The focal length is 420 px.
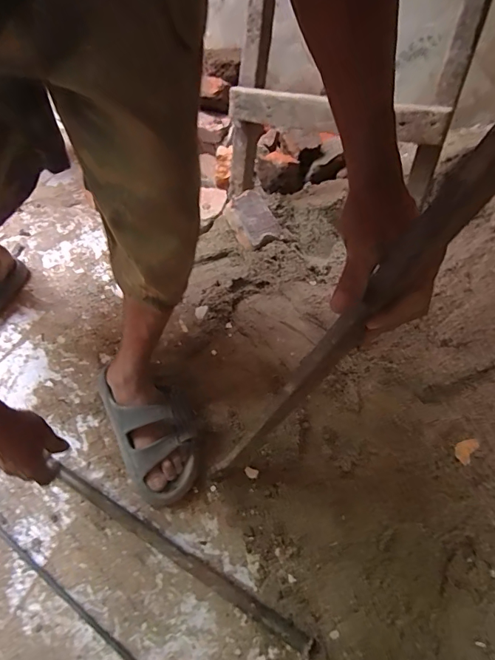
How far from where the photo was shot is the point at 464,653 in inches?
21.31

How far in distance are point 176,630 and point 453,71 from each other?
970 mm

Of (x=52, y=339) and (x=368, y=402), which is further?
(x=52, y=339)

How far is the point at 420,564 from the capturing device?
1.956 ft

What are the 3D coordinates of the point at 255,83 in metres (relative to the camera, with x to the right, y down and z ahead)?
(0.012, -0.523, 0.926)

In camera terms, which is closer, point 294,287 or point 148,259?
point 148,259

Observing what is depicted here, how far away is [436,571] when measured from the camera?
584mm

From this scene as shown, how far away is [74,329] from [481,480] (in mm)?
749

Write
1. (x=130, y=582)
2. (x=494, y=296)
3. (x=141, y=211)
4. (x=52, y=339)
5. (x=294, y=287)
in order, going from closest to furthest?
(x=141, y=211), (x=130, y=582), (x=494, y=296), (x=52, y=339), (x=294, y=287)

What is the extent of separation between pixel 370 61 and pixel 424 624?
654mm

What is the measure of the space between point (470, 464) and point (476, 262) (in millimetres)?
309

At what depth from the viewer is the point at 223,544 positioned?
62.9 cm

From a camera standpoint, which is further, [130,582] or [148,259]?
[130,582]

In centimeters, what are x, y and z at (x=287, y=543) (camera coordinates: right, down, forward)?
(5.9, 32.4, 63.5)

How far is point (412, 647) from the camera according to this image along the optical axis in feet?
1.81

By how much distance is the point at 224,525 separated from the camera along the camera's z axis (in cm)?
64.5

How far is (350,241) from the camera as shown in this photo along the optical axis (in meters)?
0.36

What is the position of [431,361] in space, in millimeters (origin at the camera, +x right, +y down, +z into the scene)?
(280, 49, 674)

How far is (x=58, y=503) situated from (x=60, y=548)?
0.07 metres

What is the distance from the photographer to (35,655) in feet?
1.69

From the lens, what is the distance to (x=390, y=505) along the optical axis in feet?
2.11

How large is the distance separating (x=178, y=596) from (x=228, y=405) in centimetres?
30.3

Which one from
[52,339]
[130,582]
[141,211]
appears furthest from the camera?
[52,339]
